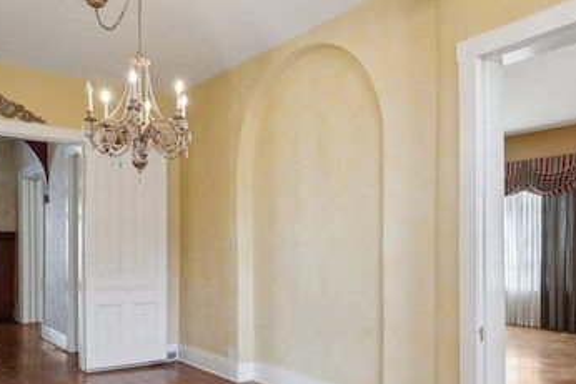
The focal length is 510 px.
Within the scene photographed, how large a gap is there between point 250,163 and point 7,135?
2335 millimetres

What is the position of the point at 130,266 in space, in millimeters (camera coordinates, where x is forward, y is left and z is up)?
(5452, 1682, -816)

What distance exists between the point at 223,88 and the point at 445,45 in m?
2.66

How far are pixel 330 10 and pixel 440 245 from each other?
1989 mm

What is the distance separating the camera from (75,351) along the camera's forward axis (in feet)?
19.4

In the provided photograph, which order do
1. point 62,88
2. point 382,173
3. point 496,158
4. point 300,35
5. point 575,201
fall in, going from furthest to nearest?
point 575,201 > point 62,88 > point 300,35 > point 382,173 > point 496,158

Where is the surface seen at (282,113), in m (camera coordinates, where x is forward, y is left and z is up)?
(4.71, 0.05, 0.69)

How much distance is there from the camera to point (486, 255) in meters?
2.82

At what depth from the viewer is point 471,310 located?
110 inches

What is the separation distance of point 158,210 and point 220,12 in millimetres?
2455

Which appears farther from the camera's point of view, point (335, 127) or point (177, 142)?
point (335, 127)

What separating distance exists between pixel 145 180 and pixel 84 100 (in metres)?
0.99

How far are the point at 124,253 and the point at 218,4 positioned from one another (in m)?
2.82

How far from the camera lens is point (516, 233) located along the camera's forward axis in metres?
7.77

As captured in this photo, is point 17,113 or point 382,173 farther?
point 17,113

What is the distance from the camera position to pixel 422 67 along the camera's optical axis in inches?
130

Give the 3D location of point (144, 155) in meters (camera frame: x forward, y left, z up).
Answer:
(3.05, 0.84, 0.20)

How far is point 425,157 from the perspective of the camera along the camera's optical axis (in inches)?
126

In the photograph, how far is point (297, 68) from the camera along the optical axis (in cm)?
457

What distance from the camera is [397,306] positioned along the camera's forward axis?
10.8 ft

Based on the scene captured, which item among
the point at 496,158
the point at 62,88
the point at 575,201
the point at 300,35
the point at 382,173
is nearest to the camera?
the point at 496,158

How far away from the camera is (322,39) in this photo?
4137mm
